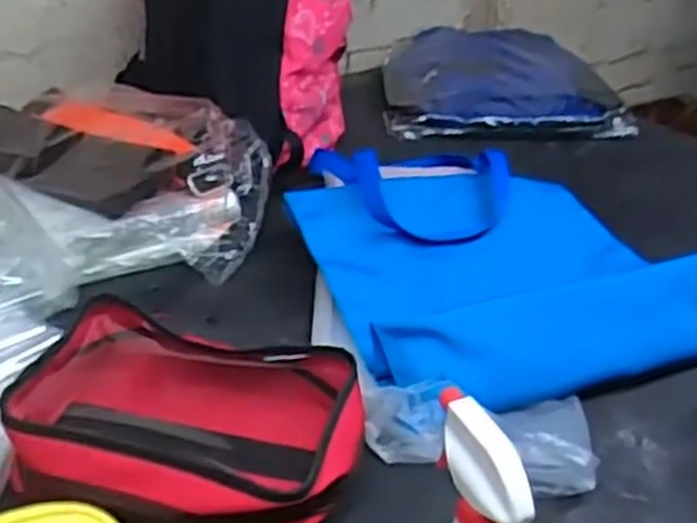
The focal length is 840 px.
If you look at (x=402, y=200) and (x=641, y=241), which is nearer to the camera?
(x=402, y=200)

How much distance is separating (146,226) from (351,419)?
0.369 m

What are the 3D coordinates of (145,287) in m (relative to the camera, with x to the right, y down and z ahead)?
(-0.214, 0.028, 0.900)

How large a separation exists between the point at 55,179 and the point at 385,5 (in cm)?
77.4

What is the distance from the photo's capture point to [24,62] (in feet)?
3.879

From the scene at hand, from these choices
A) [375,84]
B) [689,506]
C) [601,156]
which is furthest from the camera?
[375,84]

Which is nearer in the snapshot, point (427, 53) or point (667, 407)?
point (667, 407)

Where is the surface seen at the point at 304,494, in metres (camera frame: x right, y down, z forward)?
(-0.029, 0.157, 0.572)

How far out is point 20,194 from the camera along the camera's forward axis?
3.065 ft

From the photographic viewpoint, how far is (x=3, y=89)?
115.1 centimetres

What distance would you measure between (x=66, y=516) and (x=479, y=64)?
1209mm

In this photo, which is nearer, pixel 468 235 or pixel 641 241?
pixel 468 235

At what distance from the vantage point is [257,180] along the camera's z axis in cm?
98.0

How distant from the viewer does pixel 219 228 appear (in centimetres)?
96.1

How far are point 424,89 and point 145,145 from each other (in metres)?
0.570

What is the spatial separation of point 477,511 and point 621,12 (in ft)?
6.182

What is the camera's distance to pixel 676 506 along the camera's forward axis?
655 millimetres

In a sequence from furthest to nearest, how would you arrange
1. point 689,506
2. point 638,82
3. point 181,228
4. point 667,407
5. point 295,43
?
point 638,82 > point 295,43 > point 181,228 > point 667,407 > point 689,506

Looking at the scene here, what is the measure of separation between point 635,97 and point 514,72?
2.878ft

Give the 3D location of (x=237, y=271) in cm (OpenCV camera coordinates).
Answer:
(-11.9, 1.0, 91.3)

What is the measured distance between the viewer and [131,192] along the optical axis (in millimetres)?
878

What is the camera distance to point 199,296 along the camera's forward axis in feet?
2.882

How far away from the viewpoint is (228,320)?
845 millimetres
